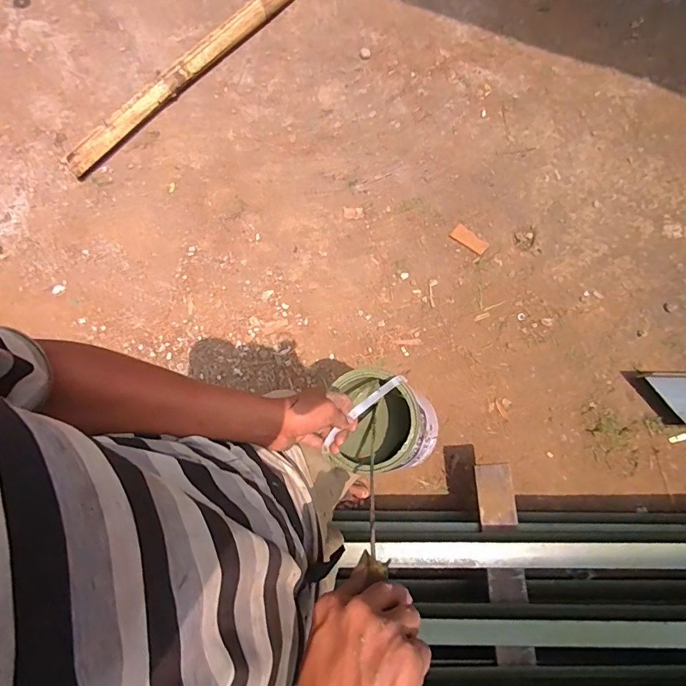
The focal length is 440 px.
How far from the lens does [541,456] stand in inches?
52.04

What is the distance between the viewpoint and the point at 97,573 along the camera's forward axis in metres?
0.193

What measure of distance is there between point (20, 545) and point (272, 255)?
1.369m

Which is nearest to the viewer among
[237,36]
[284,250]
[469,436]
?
[469,436]

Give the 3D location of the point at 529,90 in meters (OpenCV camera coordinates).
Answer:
(0.687, -0.931, 1.607)

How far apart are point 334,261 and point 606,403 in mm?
968

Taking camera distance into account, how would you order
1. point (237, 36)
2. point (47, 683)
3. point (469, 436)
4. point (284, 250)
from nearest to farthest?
point (47, 683) → point (469, 436) → point (284, 250) → point (237, 36)

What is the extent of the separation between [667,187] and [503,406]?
97.0 cm

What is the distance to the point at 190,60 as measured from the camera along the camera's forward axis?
1558 millimetres

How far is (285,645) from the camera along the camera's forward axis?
342 mm

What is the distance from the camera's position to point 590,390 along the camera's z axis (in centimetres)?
135.6

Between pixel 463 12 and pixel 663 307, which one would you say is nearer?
pixel 663 307

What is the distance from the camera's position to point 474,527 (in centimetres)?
109.8

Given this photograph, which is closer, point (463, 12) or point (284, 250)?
point (284, 250)

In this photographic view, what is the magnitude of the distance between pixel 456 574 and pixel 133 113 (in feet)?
6.031

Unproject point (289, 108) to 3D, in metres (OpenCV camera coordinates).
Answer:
(-0.195, -0.853, 1.585)

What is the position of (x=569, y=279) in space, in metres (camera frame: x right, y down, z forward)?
(0.748, -0.209, 1.439)

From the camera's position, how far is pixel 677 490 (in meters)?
1.287

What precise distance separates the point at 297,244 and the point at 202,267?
329mm

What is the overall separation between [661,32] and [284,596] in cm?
229.2

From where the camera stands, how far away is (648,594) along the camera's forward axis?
111.0cm

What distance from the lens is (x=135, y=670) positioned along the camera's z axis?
192 mm
